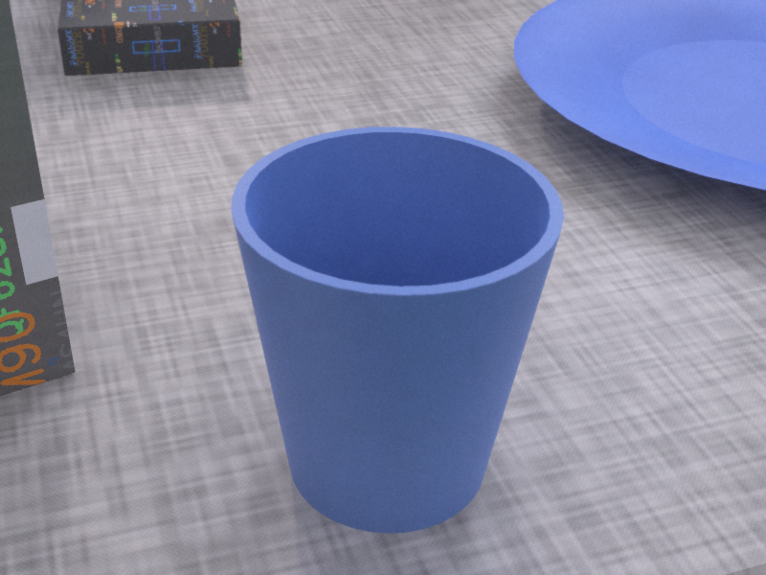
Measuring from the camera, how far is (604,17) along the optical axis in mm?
518

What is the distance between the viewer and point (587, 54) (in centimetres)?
48.7

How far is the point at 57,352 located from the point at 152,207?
9.8cm

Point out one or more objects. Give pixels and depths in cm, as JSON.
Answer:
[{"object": "cup", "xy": [393, 356], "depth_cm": 21.6}]

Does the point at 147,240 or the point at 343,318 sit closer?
the point at 343,318

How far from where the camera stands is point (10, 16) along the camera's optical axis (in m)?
0.244

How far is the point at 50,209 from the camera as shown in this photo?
1.247ft

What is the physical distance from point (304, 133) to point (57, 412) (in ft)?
0.600

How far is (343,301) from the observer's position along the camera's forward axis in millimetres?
208

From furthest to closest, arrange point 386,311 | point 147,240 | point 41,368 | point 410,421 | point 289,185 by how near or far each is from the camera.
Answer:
point 147,240 > point 41,368 > point 289,185 > point 410,421 > point 386,311

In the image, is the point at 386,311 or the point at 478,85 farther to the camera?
the point at 478,85

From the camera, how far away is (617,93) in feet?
1.520

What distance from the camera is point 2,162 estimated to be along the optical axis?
26.1 cm

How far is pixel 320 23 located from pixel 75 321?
0.865 feet

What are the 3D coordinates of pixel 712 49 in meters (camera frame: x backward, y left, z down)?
(-0.512, -0.159, -0.115)

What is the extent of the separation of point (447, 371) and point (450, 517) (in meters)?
0.057

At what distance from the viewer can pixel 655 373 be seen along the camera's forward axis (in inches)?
12.31

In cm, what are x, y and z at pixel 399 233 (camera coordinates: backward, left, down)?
(-27.5, -0.4, -1.4)
